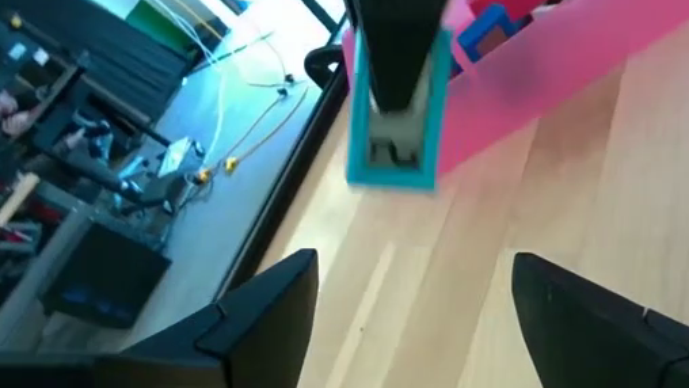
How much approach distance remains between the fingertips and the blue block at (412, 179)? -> 6.0 centimeters ahead.
